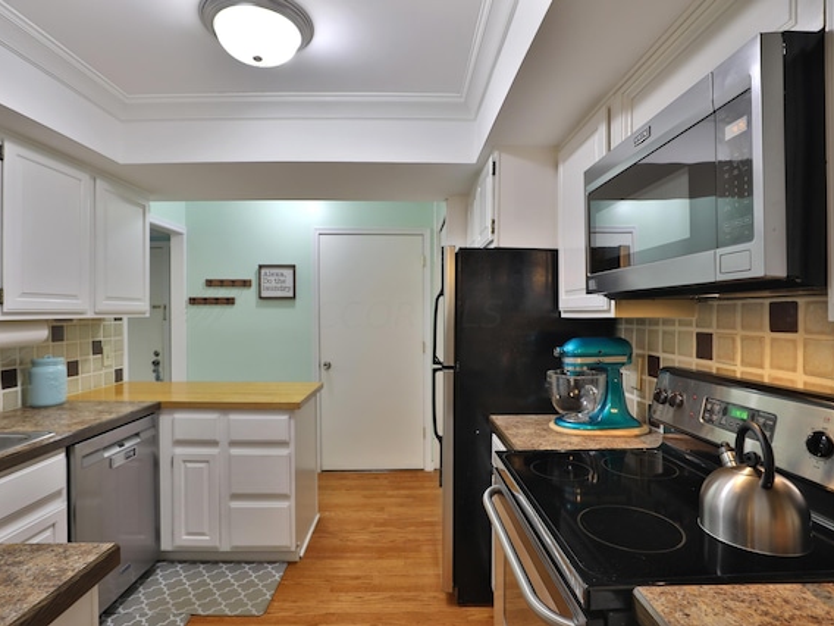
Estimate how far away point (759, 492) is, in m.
0.799
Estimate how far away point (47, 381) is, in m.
2.158
